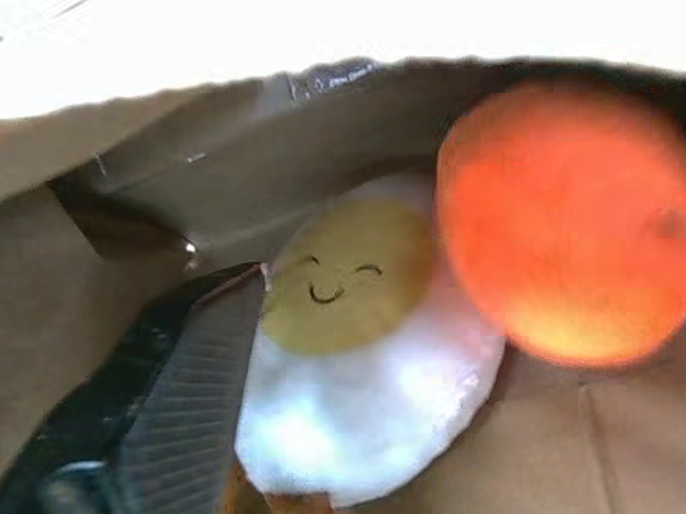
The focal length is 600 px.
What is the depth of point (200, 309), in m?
0.078
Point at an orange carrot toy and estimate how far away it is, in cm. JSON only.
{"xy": [575, 224], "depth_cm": 8.5}
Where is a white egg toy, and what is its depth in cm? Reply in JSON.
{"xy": [356, 367], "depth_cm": 11.9}
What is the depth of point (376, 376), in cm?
11.9
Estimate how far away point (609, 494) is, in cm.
12.1
